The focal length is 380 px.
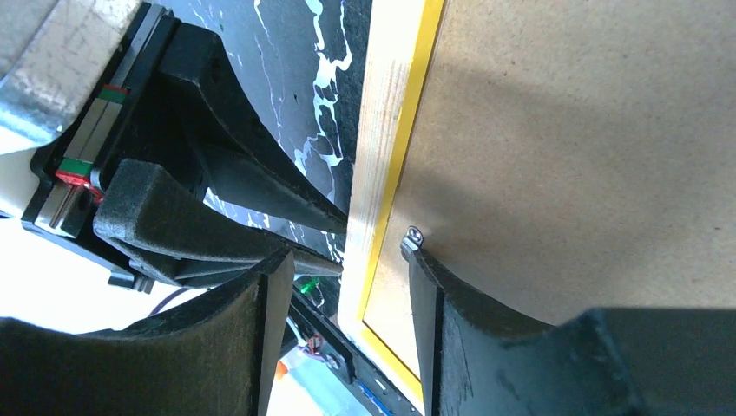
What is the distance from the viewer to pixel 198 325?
0.07 metres

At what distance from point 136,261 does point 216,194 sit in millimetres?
69

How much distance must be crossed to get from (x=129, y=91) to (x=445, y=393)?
11.5 centimetres

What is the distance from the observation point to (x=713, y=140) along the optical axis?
0.07 meters

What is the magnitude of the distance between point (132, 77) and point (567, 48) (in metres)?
0.11

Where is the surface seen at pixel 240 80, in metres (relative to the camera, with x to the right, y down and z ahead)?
(-0.073, -0.076, 0.215)

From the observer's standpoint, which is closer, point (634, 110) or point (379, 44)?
point (634, 110)

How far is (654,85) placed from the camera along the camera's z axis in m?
0.07

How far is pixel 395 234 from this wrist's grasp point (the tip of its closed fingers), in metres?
0.02

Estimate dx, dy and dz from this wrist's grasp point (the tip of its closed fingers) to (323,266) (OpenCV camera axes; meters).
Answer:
(-0.015, 0.009, 0.037)

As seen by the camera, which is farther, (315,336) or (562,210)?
(315,336)

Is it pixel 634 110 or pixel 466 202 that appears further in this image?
pixel 466 202

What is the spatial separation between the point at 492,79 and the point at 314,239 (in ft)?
0.57

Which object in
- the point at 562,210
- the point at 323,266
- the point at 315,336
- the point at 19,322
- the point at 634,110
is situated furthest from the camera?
the point at 315,336

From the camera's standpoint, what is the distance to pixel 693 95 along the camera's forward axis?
66mm

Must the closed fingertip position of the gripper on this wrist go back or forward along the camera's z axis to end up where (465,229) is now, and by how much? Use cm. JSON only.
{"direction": "back", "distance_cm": 2.6}

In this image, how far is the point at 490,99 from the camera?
0.09 meters

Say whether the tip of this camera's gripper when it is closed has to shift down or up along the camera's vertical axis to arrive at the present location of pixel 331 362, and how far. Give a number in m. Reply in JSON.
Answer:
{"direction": "down", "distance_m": 0.146}

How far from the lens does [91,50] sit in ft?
0.19

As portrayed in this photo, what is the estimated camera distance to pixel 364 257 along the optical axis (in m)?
0.17

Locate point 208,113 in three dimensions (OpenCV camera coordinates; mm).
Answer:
(-54, -33, 127)

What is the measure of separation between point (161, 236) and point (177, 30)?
0.07m

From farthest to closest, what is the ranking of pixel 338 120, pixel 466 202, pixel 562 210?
1. pixel 338 120
2. pixel 466 202
3. pixel 562 210

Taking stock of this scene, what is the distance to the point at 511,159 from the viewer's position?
0.320 feet

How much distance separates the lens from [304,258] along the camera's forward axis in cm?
17.4

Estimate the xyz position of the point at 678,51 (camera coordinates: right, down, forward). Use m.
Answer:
(0.053, -0.028, 0.064)
